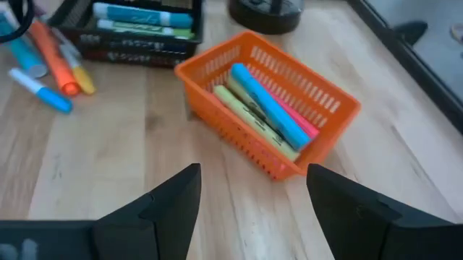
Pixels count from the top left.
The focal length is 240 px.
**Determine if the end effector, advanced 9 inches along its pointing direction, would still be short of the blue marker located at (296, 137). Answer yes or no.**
no

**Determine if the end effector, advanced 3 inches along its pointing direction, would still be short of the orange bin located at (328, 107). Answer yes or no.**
yes

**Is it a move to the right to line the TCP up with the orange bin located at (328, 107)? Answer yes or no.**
yes

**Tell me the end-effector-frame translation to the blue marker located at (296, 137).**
2.0 inches to the right; 1.1 inches down; 4.4 inches forward

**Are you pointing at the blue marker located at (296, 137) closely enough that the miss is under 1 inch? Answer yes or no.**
no

